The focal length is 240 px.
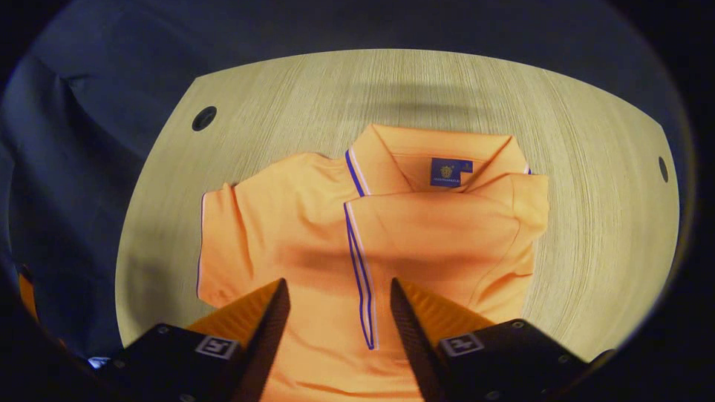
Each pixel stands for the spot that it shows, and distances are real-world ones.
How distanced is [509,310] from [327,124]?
0.976 feet

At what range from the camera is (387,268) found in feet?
0.64

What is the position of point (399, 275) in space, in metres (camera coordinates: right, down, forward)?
(0.036, 0.071, 0.190)

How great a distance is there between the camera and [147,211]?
288mm

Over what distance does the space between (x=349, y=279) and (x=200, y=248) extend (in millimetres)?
189

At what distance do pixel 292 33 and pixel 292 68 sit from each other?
73 mm

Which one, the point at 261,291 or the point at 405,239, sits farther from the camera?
the point at 405,239

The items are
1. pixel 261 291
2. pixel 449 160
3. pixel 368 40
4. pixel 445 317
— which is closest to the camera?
pixel 445 317

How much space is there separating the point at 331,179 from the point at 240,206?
0.363 feet

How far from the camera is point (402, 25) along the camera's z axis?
9.27 inches

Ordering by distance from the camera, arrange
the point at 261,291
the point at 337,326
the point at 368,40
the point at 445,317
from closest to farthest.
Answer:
the point at 445,317, the point at 261,291, the point at 337,326, the point at 368,40

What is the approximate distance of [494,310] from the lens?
0.16 m

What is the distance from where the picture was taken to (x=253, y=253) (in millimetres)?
226

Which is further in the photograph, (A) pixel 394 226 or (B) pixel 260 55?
(B) pixel 260 55

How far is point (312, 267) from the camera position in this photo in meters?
0.21

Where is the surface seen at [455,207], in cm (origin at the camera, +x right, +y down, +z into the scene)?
(8.5, 0.7, 19.4)

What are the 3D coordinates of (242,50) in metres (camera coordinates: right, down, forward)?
(-0.196, -0.299, 0.302)

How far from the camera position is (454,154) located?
0.22 meters

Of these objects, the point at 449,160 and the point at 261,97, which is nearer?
the point at 449,160

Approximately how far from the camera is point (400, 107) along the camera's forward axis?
0.26m

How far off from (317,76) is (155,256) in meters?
0.40

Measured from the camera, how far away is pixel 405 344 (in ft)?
0.34

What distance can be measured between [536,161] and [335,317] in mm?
275
